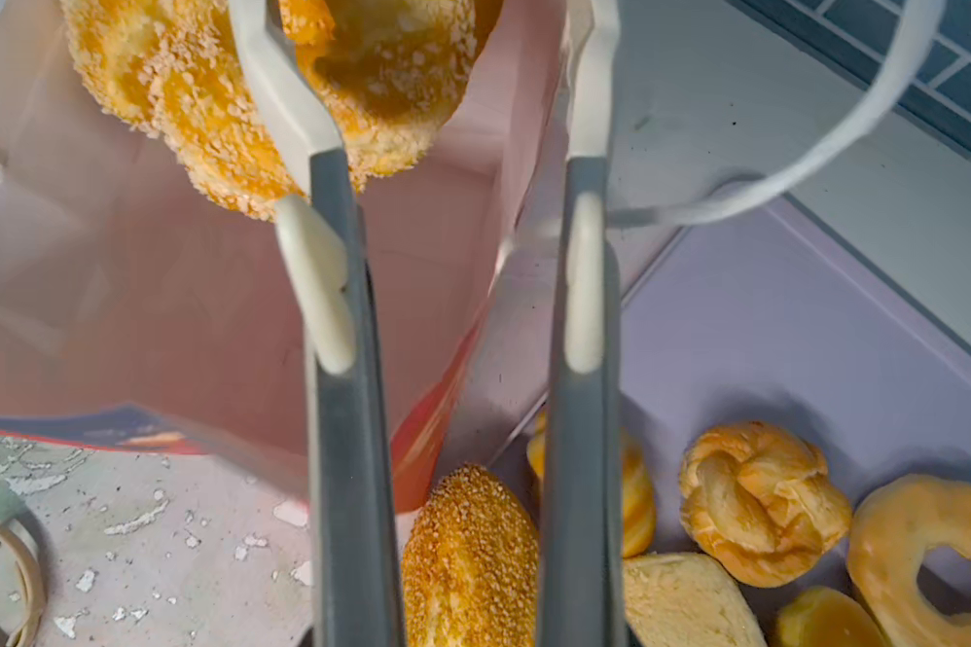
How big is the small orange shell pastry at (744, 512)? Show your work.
Real size: about 8.3 cm
Edge pixels: (707, 551), (812, 445)
Size in the image = sqrt((812 - 707)^2 + (551 - 445)^2) = 149 px
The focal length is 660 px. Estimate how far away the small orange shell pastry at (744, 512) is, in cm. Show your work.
Distance = focal length * real size / size in the image = 660 * 8.3 / 149 = 36.8 cm
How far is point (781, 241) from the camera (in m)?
0.454
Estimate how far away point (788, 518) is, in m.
0.374
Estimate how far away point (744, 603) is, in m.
0.359
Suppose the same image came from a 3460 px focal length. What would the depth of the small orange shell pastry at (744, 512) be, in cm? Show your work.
Distance = focal length * real size / size in the image = 3460 * 8.3 / 149 = 192.7 cm
